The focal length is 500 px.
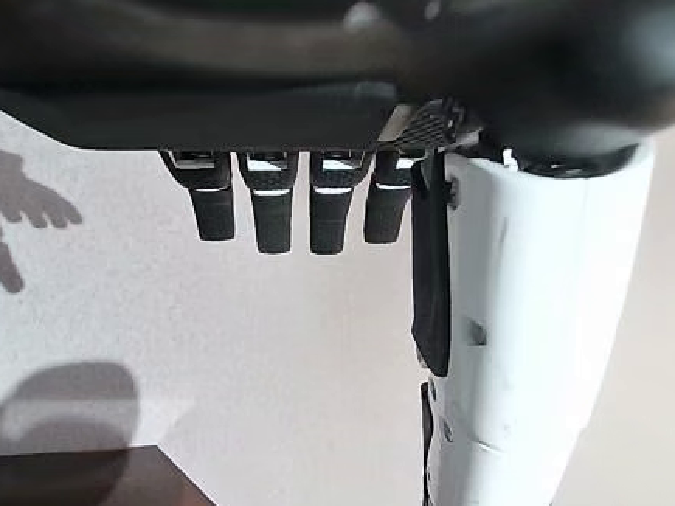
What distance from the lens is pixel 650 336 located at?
146.9 centimetres

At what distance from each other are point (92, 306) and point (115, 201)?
0.460 feet

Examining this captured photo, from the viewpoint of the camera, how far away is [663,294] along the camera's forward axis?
144.4 cm

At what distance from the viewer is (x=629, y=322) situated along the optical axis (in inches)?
59.24

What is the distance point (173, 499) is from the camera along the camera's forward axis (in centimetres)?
54.8

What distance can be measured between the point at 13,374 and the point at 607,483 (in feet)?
5.54

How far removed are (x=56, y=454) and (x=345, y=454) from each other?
0.55m

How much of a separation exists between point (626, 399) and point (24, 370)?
159.9 centimetres

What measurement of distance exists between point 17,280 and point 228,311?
0.30m

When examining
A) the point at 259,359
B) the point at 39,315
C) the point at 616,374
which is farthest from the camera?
the point at 616,374

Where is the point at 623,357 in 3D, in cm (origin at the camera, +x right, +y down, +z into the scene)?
(85.4, 31.7, 152.2)

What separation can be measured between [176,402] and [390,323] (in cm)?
49.0

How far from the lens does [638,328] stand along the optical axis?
1490 millimetres

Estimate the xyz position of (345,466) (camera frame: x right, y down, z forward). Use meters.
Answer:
(0.014, 0.425, 0.961)

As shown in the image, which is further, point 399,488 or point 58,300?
point 399,488

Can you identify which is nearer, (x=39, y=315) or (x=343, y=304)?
(x=39, y=315)

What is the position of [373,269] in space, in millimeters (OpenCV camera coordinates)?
(69, 33, 995)

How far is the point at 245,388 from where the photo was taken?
79.2 cm

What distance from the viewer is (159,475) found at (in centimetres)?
59.3

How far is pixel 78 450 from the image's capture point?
598 mm

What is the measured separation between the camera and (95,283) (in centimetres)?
61.6

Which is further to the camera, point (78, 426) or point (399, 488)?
point (399, 488)

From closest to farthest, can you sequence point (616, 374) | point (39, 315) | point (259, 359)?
point (39, 315) → point (259, 359) → point (616, 374)
